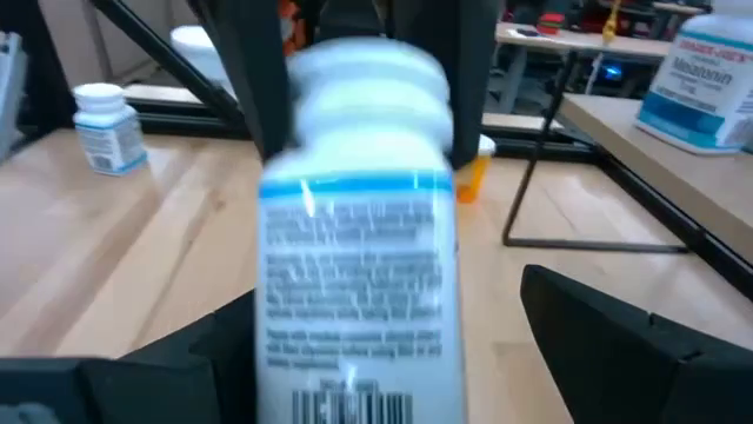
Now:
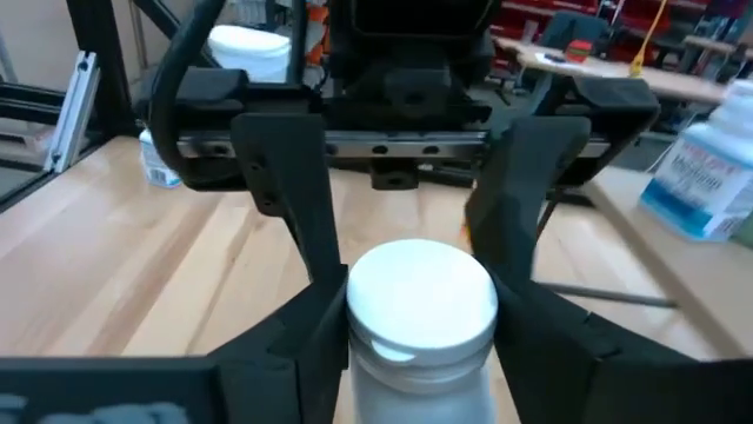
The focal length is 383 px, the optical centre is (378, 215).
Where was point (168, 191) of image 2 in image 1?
[116, 179]
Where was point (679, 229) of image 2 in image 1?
[685, 142]
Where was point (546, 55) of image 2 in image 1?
[518, 30]
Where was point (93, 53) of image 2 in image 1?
[15, 34]
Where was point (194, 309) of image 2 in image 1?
[143, 298]
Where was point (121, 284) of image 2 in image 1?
[56, 279]
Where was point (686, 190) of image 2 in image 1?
[691, 93]
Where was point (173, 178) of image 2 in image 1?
[121, 164]
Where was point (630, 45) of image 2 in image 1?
[599, 17]
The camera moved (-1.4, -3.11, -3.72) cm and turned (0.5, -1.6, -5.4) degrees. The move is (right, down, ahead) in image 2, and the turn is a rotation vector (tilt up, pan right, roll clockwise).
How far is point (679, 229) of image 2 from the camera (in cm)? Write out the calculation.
Same point in image 1: (685, 142)
Lens distortion: small
With the camera's turn undone = (685, 142) rotated by (-0.5, 1.6, 5.4) degrees = (708, 174)
Shift in y = 174 - 229 = -55 px
Pixels from centre = 174 - 215 = -41 px
Depth = (focal length * move down - pixels from centre * move ahead) / shift = (383 * (-3.11) - (-41) * (-3.72)) / (-55) = (-1191.13 - 152.52) / (-55) = -1343.65 / (-55) = 24.4 cm
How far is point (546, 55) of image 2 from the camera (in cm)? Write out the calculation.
Same point in image 1: (518, 30)
Lens distortion: small
With the camera's turn undone = (518, 30) rotated by (-0.5, 1.6, 5.4) degrees = (546, 47)
Shift in y = 47 - 55 = -8 px, too small to triangulate
Estimated depth: about 225.6 cm
